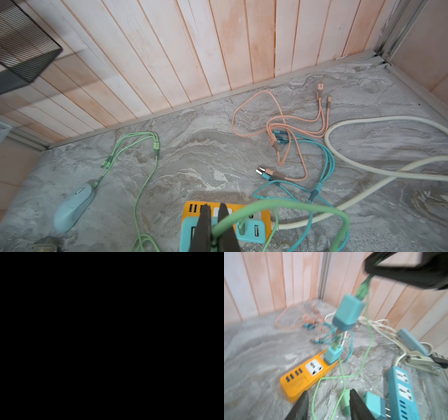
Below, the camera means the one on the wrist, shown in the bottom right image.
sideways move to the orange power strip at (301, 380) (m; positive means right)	-0.060
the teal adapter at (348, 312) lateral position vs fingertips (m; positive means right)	0.029
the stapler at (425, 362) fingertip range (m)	0.429
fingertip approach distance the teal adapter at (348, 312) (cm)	7.9
